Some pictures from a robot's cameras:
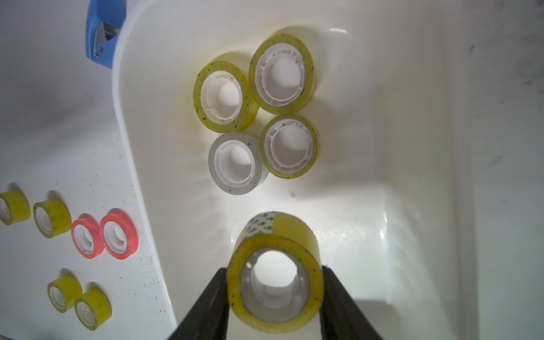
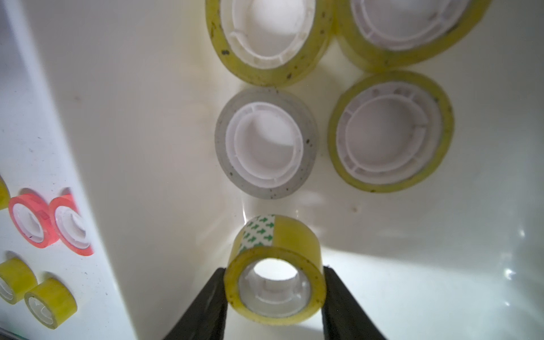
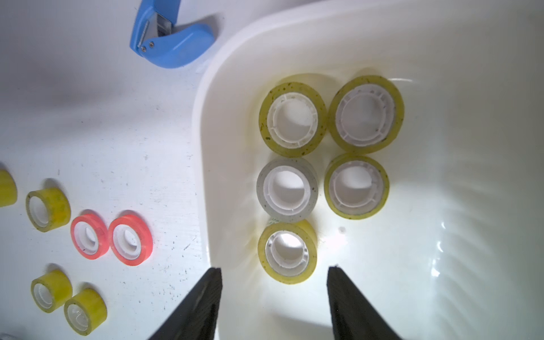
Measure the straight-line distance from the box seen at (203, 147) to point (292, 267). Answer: 112 millimetres.
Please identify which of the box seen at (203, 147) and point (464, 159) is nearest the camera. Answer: The box seen at (203, 147).
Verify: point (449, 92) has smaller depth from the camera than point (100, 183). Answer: Yes.
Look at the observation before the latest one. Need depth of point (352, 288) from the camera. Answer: 113 millimetres.
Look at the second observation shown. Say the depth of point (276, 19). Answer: 80 millimetres.
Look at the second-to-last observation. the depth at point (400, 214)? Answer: 94 millimetres.
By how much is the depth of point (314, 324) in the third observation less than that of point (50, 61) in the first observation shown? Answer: 48 millimetres.
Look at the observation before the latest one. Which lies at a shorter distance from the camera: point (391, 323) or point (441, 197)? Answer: Point (441, 197).
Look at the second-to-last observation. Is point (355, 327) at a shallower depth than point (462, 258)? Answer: Yes.
